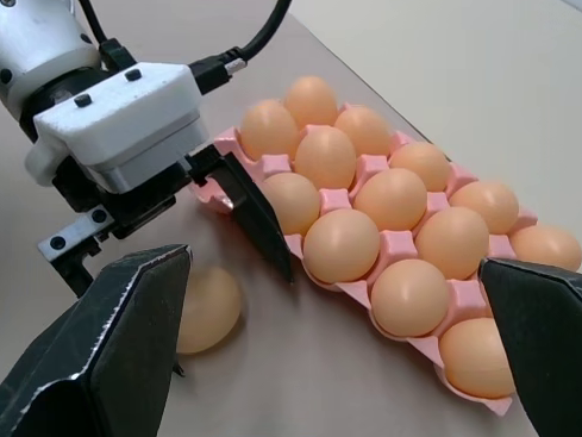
distance camera to the spot at pixel (105, 128) = 15.1 cm
viewer distance to the nearly full egg carton near (452, 299) = 24.3 cm
spatial distance the spot at pixel (521, 229) to the nearly full egg carton near (452, 299) = 8.3 cm
nearer the camera, the spot at pixel (474, 336) or the spot at pixel (556, 318) = the spot at pixel (556, 318)
nearer the camera, the spot at pixel (463, 353) or the spot at pixel (521, 229) = the spot at pixel (463, 353)
the spot at pixel (321, 219) distance from lens = 25.6 cm
the spot at pixel (440, 310) depth value = 22.9 cm
